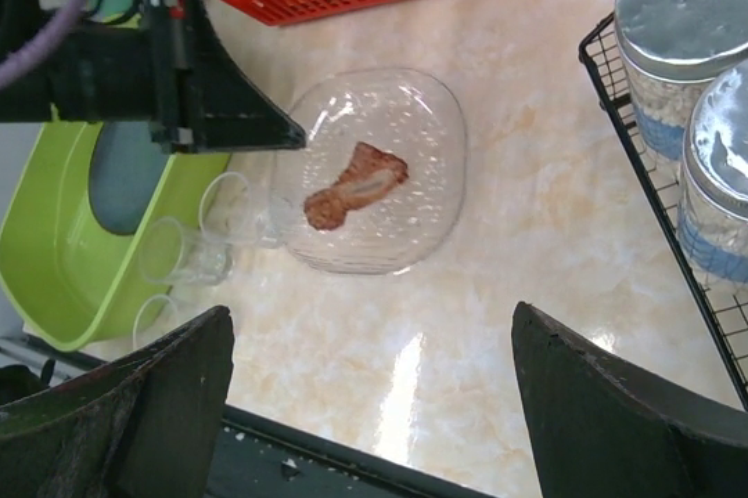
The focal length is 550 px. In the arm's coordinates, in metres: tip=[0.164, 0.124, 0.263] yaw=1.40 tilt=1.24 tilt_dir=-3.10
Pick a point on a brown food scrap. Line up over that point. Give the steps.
Brown food scrap: at (374, 172)
Spot straight below the gripper: (580, 371)
Gap right in the image ≈ -0.100 m
Gap up in the image ≈ 0.129 m
Image right, in the arm's axes = (cos(yaw), sin(yaw)) = (cos(1.40), sin(1.40)) = (0.170, 0.985)
Image up, in the arm's axes = (-sin(yaw), cos(yaw)) = (-0.985, 0.170)
Move = gap right × image right + gap up × image up = -0.100 × (0.170, 0.985) + 0.129 × (-0.985, 0.170) = (-0.144, -0.077) m
Target = tip + move = (0.164, 0.124) + (-0.144, -0.077) = (0.020, 0.047) m
Length of the move = √((-0.144)² + (-0.077)²) = 0.163 m
Already lined up (within 0.02 m)? 0.163 ≥ 0.02, so no
